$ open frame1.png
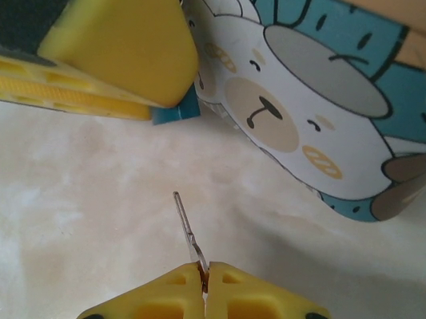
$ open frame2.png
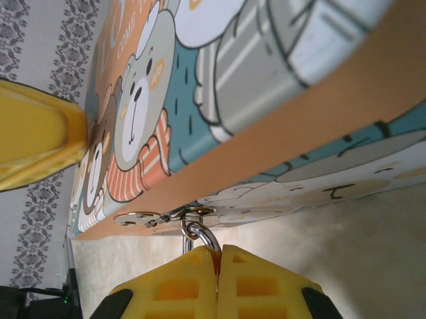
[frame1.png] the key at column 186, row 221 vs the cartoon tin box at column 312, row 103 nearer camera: the cartoon tin box
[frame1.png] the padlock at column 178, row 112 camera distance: 8.8cm
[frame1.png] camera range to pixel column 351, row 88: 6.6cm
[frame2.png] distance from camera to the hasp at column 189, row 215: 9.1cm
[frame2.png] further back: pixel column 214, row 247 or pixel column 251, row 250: pixel column 251, row 250
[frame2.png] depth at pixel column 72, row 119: 11.9cm
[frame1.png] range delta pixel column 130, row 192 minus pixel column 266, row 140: 3.8cm
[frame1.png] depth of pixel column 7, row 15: 4.8cm
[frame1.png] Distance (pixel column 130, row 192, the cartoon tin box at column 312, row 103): 9.5cm
